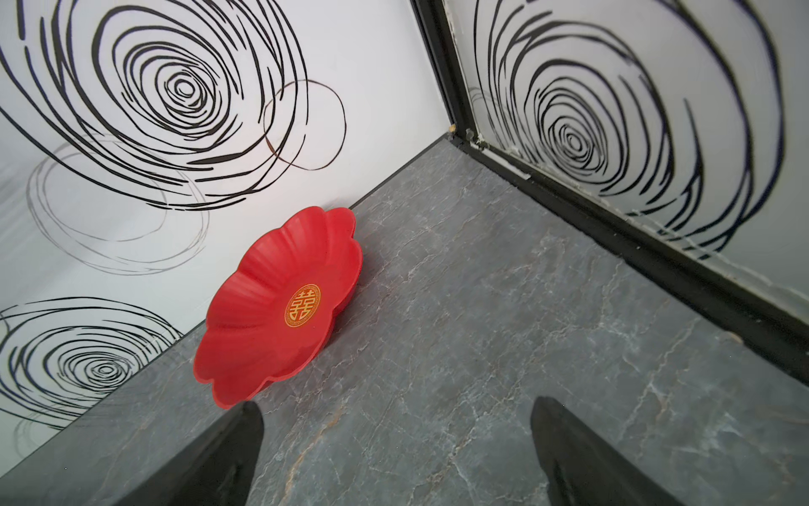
The red flower-shaped fruit bowl at (x=276, y=306) is on the left or the right of the end effector?
=> Left.
Compute the depth of the red flower-shaped fruit bowl at (x=276, y=306) in camera coordinates. [metres]
=> 0.414 m.
